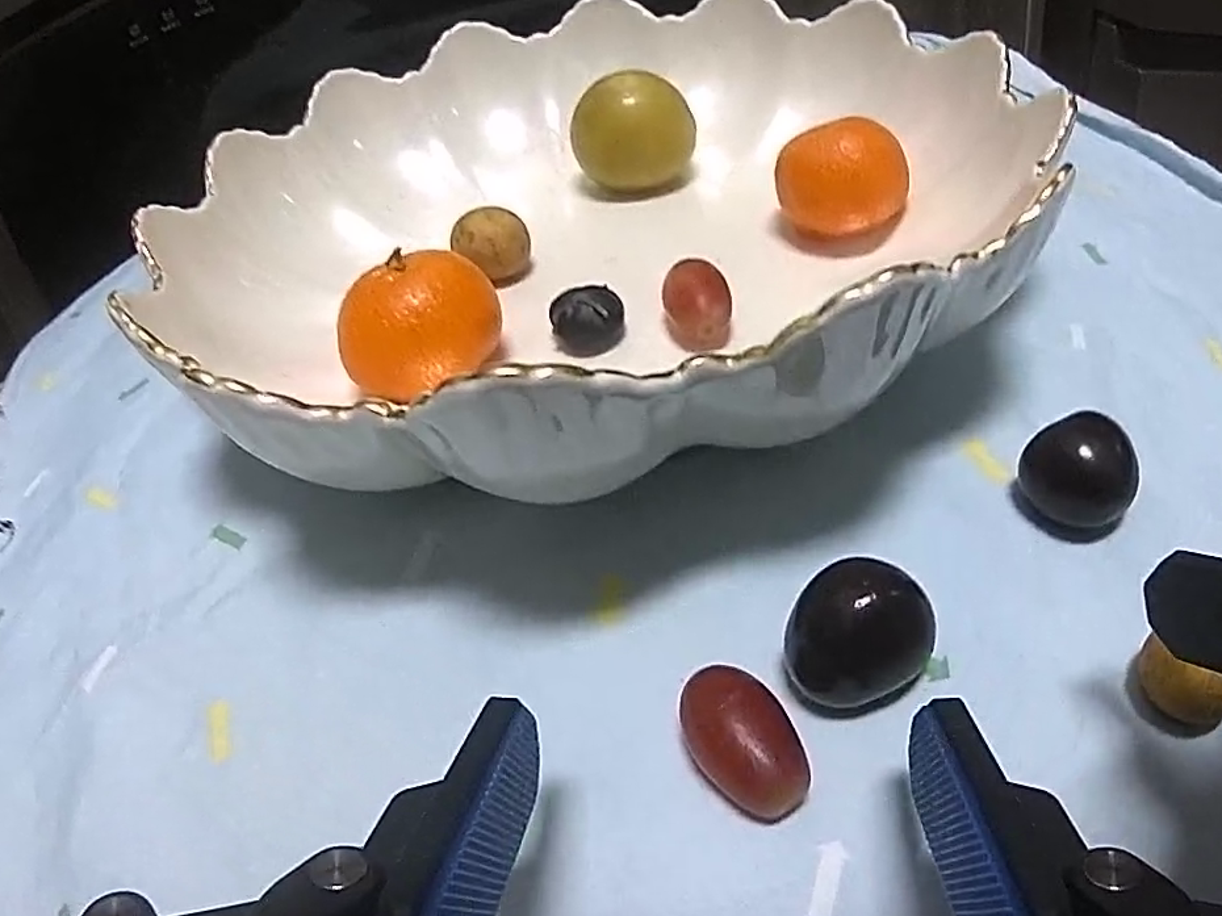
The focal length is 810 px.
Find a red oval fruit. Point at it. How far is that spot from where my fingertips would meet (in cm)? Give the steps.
Where the fingertips would meet: at (719, 717), depth ≈ 13.1 cm
Red oval fruit: at (743, 743), depth ≈ 13.2 cm
Forward = object depth - fingertip depth = 13.2 - 13.1 = 0.1 cm
Right of the fingertips ≈ 0.4 cm
Down from the fingertips ≈ 0.5 cm
Total distance = √(forward² + right² + down²) = √(0.1² + 0.4² + 0.5²) = 0.6 cm
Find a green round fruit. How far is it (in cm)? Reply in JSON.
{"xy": [633, 126], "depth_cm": 26.5}
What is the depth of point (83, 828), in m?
0.129
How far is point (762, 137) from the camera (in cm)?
30.0
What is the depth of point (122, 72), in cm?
39.6
